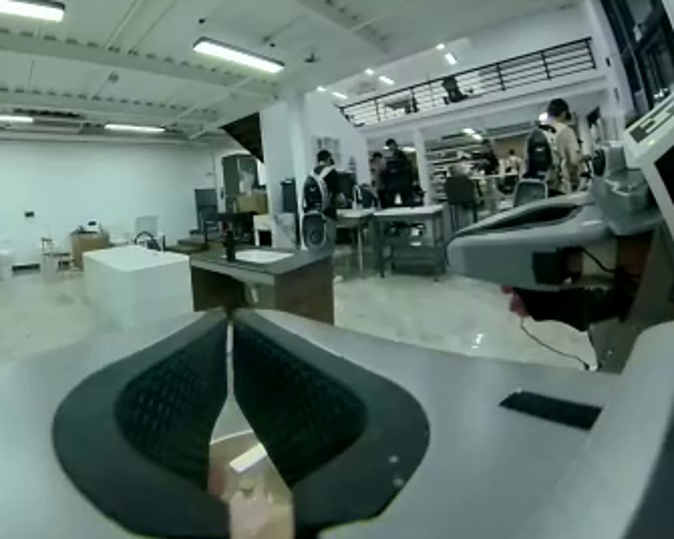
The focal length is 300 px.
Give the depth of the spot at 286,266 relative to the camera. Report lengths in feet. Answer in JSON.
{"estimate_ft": 5.4}
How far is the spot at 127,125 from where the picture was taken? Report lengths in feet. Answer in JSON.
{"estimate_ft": 12.9}
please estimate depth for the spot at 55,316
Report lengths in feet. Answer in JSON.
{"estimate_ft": 7.9}
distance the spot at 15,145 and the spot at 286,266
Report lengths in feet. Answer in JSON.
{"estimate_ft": 18.0}
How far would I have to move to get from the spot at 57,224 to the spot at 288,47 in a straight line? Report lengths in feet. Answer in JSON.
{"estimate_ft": 16.6}
